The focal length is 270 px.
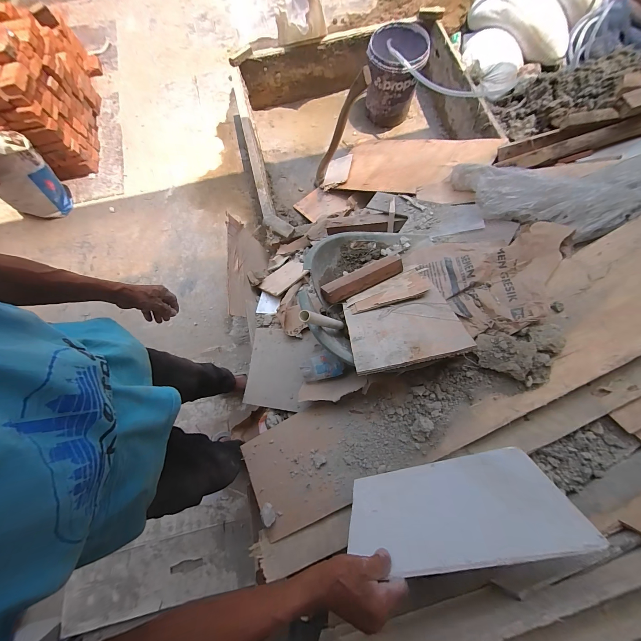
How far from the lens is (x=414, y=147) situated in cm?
148.4

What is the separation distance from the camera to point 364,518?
1.570ft

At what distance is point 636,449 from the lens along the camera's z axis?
1.857ft

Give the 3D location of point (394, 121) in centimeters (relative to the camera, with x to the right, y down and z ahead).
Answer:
(44.7, -120.6, 165.9)

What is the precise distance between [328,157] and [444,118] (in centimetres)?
85.7

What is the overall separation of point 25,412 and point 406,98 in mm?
2013

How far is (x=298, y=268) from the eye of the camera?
3.688 ft

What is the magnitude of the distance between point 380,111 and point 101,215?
1778 millimetres

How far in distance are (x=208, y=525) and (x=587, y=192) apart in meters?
1.618

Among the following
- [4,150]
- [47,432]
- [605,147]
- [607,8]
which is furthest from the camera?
[607,8]

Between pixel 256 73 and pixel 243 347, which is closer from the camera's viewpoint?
pixel 243 347

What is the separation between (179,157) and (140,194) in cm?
36.0

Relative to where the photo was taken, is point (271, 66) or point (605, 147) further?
point (271, 66)

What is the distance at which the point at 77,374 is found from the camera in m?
0.276

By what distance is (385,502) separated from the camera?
500mm

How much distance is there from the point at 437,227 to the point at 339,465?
749 millimetres

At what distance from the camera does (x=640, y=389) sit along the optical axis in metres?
0.572

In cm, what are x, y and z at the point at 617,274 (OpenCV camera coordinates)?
(67.4, -10.5, 62.0)

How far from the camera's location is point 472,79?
1407mm

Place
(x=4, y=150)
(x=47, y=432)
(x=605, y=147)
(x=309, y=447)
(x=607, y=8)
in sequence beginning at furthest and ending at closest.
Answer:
(x=607, y=8) > (x=4, y=150) > (x=605, y=147) > (x=309, y=447) > (x=47, y=432)

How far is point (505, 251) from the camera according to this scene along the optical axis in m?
0.711

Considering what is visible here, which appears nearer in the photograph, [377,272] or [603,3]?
[377,272]

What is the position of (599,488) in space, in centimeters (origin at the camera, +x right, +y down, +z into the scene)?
(57.0, 34.3, 55.9)
